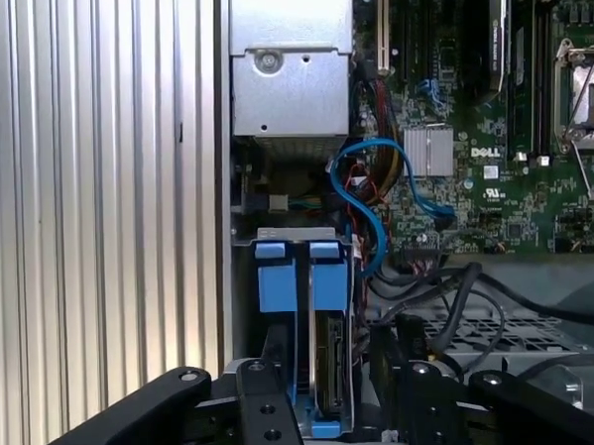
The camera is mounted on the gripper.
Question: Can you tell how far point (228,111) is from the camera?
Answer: 20.5 centimetres.

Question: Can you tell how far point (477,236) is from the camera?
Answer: 35.8 centimetres.

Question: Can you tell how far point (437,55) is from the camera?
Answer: 34.9 centimetres.

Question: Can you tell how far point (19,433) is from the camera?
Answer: 38.1 centimetres.

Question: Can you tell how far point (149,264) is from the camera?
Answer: 37.9 centimetres.

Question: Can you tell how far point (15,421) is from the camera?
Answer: 38.1 centimetres.

